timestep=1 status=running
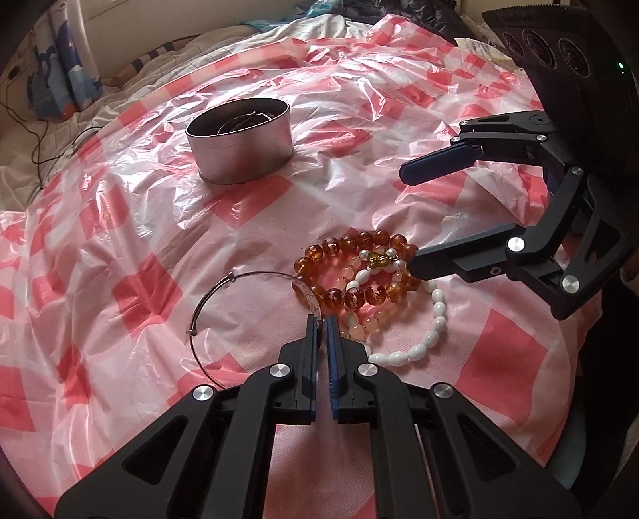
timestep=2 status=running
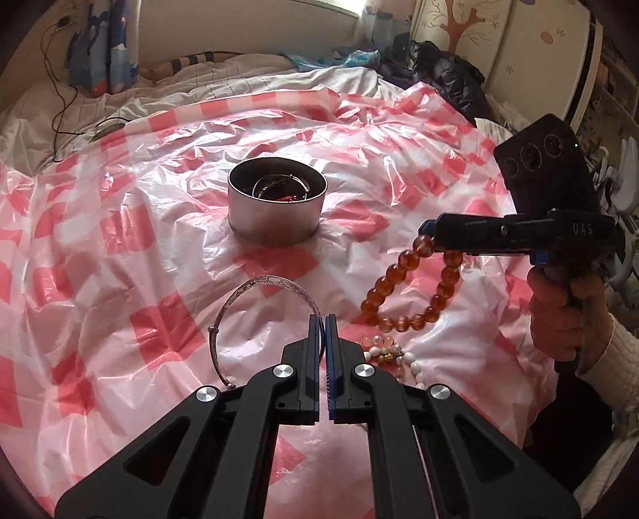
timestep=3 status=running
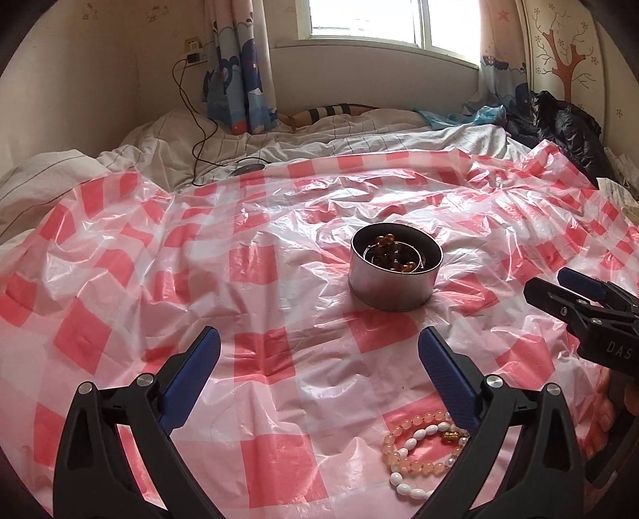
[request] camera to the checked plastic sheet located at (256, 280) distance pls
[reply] 26 centimetres.
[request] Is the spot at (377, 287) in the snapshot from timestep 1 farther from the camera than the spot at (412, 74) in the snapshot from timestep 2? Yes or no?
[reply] No.
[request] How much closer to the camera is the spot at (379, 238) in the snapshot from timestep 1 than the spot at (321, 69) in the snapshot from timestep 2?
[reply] 56 centimetres.
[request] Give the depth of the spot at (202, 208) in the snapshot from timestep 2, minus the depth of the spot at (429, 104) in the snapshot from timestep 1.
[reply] -5 centimetres.
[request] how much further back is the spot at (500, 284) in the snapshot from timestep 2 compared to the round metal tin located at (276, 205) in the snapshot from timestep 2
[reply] 3 centimetres.
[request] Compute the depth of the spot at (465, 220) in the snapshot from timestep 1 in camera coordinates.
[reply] 15 centimetres.
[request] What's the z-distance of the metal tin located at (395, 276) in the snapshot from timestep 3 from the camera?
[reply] 21 centimetres.
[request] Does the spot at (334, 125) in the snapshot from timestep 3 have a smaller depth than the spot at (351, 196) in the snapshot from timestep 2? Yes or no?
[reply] No.
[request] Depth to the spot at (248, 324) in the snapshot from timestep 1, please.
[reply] 13 centimetres.
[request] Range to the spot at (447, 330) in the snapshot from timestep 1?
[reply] 12 centimetres.
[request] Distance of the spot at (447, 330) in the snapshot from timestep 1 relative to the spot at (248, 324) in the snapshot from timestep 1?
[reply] 11 centimetres.
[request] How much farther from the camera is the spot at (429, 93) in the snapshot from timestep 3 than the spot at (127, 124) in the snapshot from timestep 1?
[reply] 63 centimetres.
